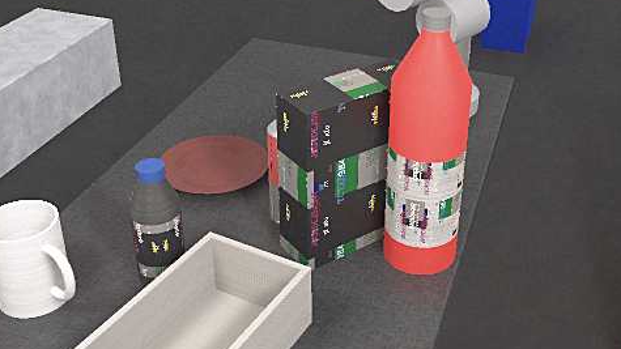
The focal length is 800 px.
more remote of the bottle at [426, 150] and the spot at pixel [469, 288]: spot at pixel [469, 288]
the plate at [215, 164] depth (from camera) (cm): 114
nearer to lens (the mug at [28, 259] / the spot at pixel [594, 194]): mug at [28, 259]
the spot at pixel [221, 139] distance to camera (cm): 118
Euclidean the plate at [215, 164]–the bottle at [426, 150] (cm): 39
